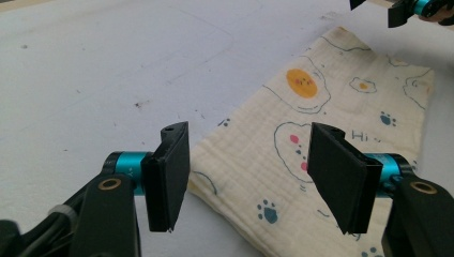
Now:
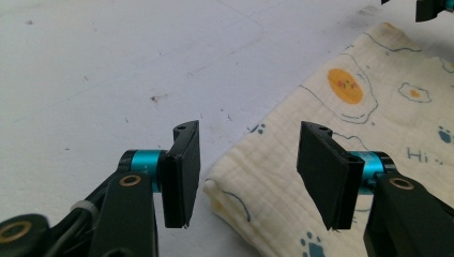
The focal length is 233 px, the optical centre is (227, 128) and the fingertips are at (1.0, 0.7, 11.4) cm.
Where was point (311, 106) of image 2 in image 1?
[270, 102]
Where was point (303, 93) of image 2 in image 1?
[264, 91]
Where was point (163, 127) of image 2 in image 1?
[146, 128]
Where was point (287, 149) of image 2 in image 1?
[249, 137]
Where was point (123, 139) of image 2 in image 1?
[112, 140]
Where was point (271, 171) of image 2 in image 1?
[234, 155]
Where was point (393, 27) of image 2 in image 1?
[345, 30]
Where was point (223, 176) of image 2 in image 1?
[193, 159]
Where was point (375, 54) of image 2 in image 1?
[330, 54]
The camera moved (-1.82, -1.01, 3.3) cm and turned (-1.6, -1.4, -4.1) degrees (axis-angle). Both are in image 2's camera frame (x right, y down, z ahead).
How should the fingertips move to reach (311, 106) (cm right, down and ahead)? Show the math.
Match in image 1: (270, 102)
Lens distortion: small
Corrected for the turn = (270, 102) rotated by (1.6, 1.4, 4.1) degrees = (278, 99)
Parallax in x = 278 − 311 = -33 px
Pixels from centre = 278 − 227 = 51 px
Depth = (focal length × move right − pixels from centre × move ahead) / parallax = (233 × (-1.82) − 51 × 3.3) / (-33) = (-424.06 − 168.3) / (-33) = -592.36 / (-33) = 18.0 cm
Right of the camera = (x − centre x) × depth / focal length = (311 − 227) × 18.0 / 233 = 6.5 cm
Down from the camera = (y − centre y) × depth / focal length = (106 − 128) × 18.0 / 233 = -1.7 cm
Offset = (right, down, depth) − fingertips = (6.5, -1.7, 18.0) − (1.0, 0.7, 11.4) = (5.5, -2.4, 6.6) cm
Between the fingers? no
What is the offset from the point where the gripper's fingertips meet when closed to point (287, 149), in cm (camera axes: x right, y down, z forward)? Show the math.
Match in image 1: (249, 137)
Lens distortion: small
Corrected for the turn = (249, 137) rotated by (1.6, 1.4, 4.1) degrees = (254, 132)
Parallax in x = 254 − 287 = -33 px
Pixels from centre = 254 − 227 = 27 px
Depth = (focal length × move right − pixels from centre × move ahead) / parallax = (233 × (-1.82) − 27 × 3.3) / (-33) = (-424.06 − 89.1) / (-33) = -513.16 / (-33) = 15.6 cm
Right of the camera = (x − centre x) × depth / focal length = (287 − 227) × 15.6 / 233 = 4.0 cm
Down from the camera = (y − centre y) × depth / focal length = (149 − 128) × 15.6 / 233 = 1.4 cm
Offset = (right, down, depth) − fingertips = (4.0, 1.4, 15.6) − (1.0, 0.7, 11.4) = (3.0, 0.7, 4.2) cm
Between the fingers? no
